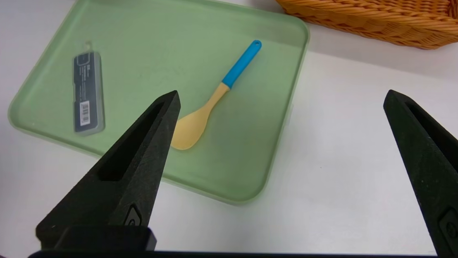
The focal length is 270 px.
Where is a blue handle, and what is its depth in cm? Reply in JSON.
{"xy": [242, 65], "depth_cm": 36.1}
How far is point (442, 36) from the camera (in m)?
0.305
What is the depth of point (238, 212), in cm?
31.5
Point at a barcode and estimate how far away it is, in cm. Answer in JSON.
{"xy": [85, 113], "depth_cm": 35.9}
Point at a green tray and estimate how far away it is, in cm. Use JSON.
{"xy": [156, 30], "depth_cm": 41.4}
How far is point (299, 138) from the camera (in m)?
0.339
